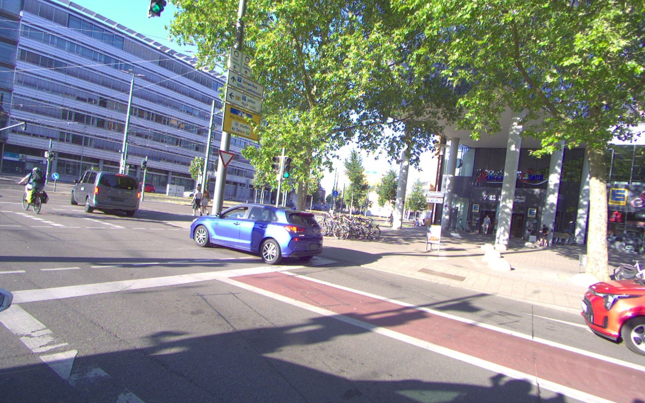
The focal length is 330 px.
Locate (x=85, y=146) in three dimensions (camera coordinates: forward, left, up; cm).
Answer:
(5225, 3752, 973)

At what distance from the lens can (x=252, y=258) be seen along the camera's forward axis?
9.13m

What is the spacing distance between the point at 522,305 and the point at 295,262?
18.4 ft

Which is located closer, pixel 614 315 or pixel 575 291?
pixel 614 315

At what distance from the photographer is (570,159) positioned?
3889 cm

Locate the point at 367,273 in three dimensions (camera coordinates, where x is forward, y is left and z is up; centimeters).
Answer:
(881, -116, -162)

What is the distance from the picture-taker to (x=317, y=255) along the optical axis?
28.9 ft

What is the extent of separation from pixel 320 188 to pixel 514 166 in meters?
32.0

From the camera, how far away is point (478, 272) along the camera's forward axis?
10368 millimetres

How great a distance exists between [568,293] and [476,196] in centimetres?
2814

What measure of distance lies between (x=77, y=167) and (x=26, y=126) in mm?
8077

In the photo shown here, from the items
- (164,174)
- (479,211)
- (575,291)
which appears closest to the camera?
(575,291)

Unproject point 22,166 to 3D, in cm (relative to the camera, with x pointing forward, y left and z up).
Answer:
(4855, 4418, 619)

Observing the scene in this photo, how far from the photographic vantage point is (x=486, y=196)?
34.1 m

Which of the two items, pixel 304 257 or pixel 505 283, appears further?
pixel 505 283

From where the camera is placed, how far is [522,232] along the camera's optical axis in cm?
3685

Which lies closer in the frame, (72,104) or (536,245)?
(536,245)

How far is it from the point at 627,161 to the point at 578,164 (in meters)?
6.05

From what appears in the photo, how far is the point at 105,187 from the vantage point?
14.2 m

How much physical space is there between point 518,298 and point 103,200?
617 inches

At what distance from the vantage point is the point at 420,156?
65.7 feet

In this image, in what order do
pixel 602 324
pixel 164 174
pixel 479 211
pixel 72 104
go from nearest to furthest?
pixel 602 324 → pixel 479 211 → pixel 72 104 → pixel 164 174

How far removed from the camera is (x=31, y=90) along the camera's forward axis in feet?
154
